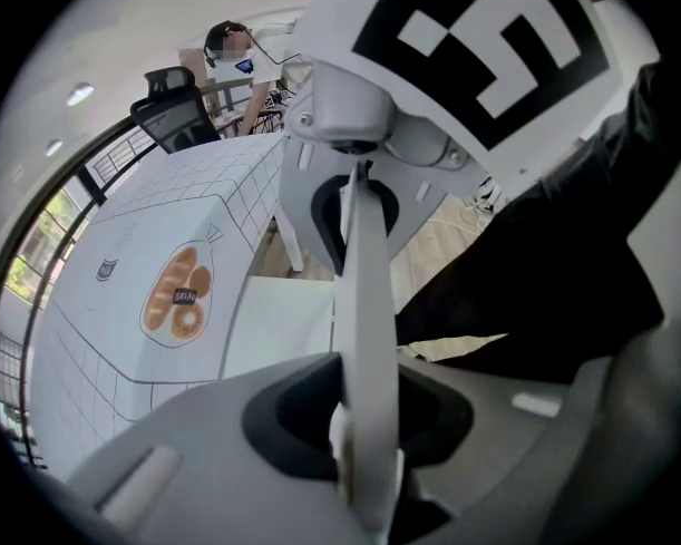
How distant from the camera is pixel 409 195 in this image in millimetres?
86

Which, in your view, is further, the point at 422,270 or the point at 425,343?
the point at 422,270

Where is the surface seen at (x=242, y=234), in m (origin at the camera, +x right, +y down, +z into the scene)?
(-0.212, -0.081, 0.333)

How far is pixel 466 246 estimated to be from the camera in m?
1.18

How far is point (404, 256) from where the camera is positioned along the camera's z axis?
110.9cm

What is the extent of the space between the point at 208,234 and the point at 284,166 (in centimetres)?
24.3

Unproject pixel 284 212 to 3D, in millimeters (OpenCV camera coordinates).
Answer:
(-36, -38, 101)

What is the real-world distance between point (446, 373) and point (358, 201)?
4.57 inches

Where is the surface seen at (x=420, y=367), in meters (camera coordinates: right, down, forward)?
(0.043, 0.053, 0.080)

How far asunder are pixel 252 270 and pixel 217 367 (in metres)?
0.87

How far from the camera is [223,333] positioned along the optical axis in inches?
11.36

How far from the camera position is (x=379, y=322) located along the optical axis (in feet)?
0.28

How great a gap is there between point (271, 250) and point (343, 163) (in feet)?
3.74

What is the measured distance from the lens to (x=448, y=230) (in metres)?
1.26

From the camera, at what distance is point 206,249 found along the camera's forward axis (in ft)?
0.77

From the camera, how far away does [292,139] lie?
0.218ft

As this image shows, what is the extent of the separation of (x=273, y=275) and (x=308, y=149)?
1.02 meters

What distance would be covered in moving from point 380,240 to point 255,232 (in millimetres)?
379

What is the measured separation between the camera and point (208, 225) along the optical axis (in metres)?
0.23

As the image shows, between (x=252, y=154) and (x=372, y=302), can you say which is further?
(x=252, y=154)

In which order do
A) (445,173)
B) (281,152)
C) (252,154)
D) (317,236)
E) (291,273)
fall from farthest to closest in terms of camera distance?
1. (291,273)
2. (281,152)
3. (252,154)
4. (317,236)
5. (445,173)

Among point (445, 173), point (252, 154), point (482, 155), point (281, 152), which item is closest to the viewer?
point (482, 155)
